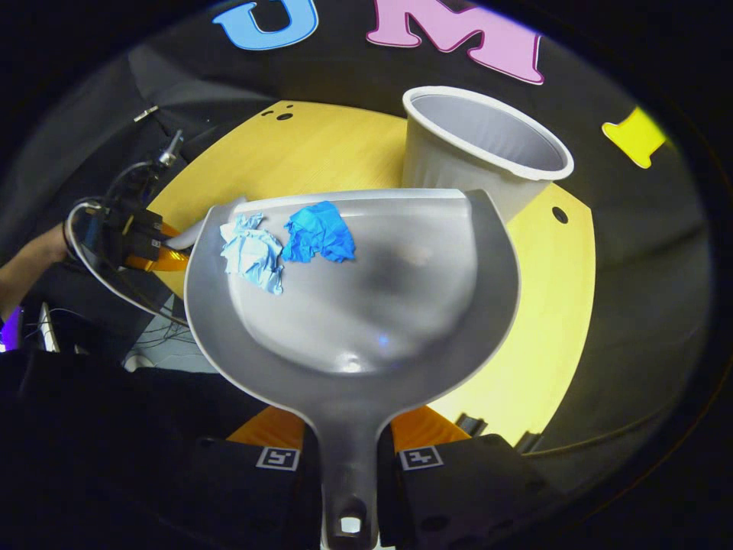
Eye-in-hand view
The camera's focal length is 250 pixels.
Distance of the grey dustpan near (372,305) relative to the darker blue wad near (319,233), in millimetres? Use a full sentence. The segment joining the darker blue wad near (319,233) and the grey dustpan near (372,305) has a length of 67 mm.
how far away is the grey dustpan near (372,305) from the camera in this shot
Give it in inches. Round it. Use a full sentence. The distance between the lens and the grey dustpan near (372,305) is 6 in.
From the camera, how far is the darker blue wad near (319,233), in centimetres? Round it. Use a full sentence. Relative to the camera, the darker blue wad near (319,233) sits at a depth of 16 cm.
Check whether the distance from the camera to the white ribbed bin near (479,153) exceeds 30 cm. no
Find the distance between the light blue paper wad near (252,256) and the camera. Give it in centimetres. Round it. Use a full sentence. The light blue paper wad near (252,256) is at a depth of 16 cm.
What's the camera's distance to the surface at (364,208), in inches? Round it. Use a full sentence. The surface at (364,208) appears at a camera distance of 7 in.
